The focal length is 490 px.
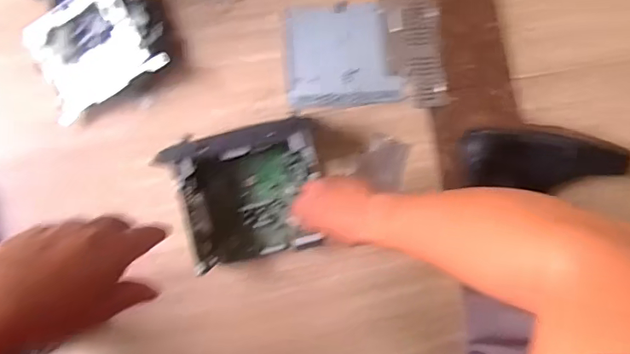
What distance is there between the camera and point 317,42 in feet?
2.524

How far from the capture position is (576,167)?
709 millimetres

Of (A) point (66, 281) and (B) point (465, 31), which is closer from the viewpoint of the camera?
(A) point (66, 281)

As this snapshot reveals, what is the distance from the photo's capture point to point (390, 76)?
75.5cm

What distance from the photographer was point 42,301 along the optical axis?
0.303 meters

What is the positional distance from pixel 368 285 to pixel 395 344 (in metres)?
0.098

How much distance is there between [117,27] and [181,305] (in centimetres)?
39.9

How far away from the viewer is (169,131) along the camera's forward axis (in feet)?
2.317

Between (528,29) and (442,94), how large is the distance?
0.182 m

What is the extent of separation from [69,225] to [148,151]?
1.116 feet

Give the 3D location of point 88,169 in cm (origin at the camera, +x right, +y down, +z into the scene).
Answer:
(-30.0, -0.9, 66.4)

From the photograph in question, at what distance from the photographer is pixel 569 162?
2.304 feet

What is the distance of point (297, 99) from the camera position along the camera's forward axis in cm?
74.8

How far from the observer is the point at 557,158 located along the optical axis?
27.57 inches

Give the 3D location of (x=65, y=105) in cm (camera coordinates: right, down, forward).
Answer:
(-34.8, -10.0, 70.2)

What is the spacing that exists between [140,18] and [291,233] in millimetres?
375

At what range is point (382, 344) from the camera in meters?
0.731

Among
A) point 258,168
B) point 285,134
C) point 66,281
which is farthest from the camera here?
point 258,168

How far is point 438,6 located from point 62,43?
556mm

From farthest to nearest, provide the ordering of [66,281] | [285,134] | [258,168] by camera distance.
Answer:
1. [258,168]
2. [285,134]
3. [66,281]

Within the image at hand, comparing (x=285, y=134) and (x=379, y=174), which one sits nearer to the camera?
(x=285, y=134)

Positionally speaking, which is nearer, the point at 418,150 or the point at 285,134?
the point at 285,134

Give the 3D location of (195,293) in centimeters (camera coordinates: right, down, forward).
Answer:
(-16.6, 16.2, 68.9)
